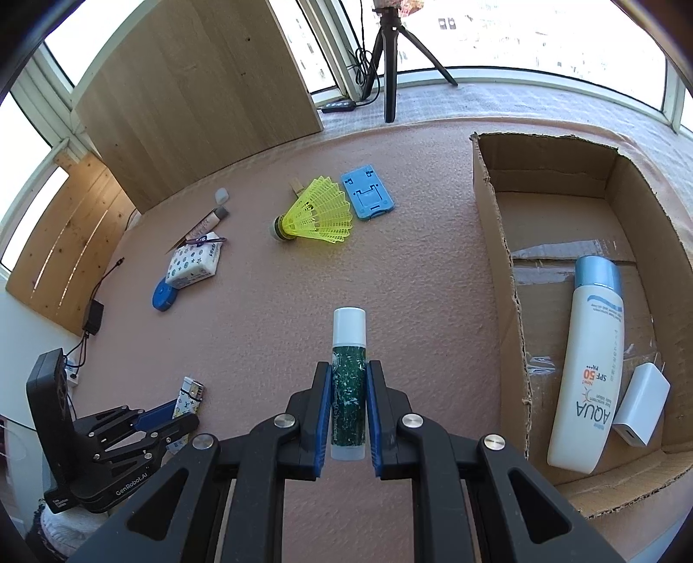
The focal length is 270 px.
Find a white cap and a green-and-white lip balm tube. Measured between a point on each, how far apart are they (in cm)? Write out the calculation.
White cap: at (350, 319), depth ≈ 12.6 cm
Green-and-white lip balm tube: at (347, 440), depth ≈ 10.1 cm
Offset across the image ≈ 4.9 cm
Depth offset = 12.6 − 10.1 = 2.5 cm
Distance = √(offset across the image² + depth offset²) = √(4.9² + 2.5²) = 5.5 cm
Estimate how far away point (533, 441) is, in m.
0.118
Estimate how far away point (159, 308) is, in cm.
28.4
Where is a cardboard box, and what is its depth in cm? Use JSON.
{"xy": [554, 200], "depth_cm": 17.9}
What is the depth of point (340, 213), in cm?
24.0
